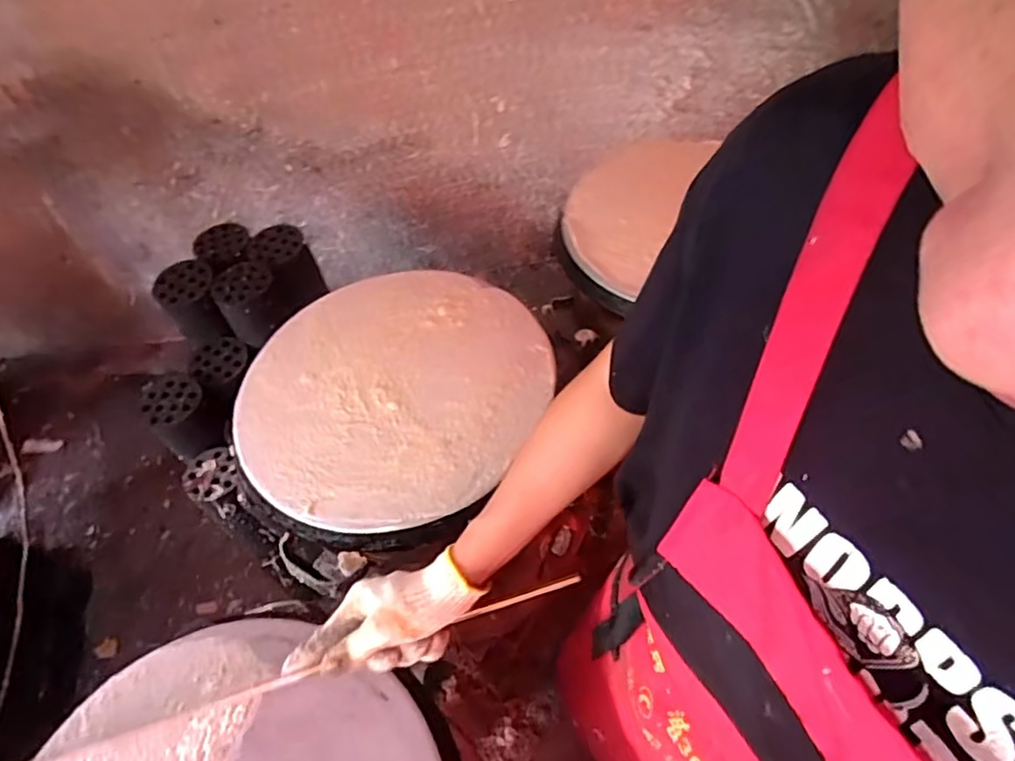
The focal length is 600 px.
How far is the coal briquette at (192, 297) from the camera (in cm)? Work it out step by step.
Edges: (175, 263), (203, 344)
True size ≈ 14.6 cm
Size in pixels = √((203 - 175)² + (344 - 263)²) = 86 px
Distance from the camera = focal length · true size / size in pixels = 600 · 14.6 / 86 = 101.9 cm
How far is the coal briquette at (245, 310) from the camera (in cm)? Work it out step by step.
Edges: (223, 271), (267, 340)
True size ≈ 13.9 cm
Size in pixels = √((267 - 223)² + (340 - 271)²) = 82 px
Distance from the camera = focal length · true size / size in pixels = 600 · 13.9 / 82 = 101.7 cm
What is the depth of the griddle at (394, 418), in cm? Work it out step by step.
Edges: (237, 394), (554, 394)
True size ≈ 37.5 cm
Size in pixels = 554 - 237 = 317 px
Distance from the camera = focal length · true size / size in pixels = 600 · 37.5 / 317 = 71.0 cm
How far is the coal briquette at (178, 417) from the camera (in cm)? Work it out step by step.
Edges: (152, 379), (207, 450)
True size ≈ 15.0 cm
Size in pixels = √((207 - 152)² + (450 - 379)²) = 90 px
Distance from the camera = focal length · true size / size in pixels = 600 · 15.0 / 90 = 100.0 cm
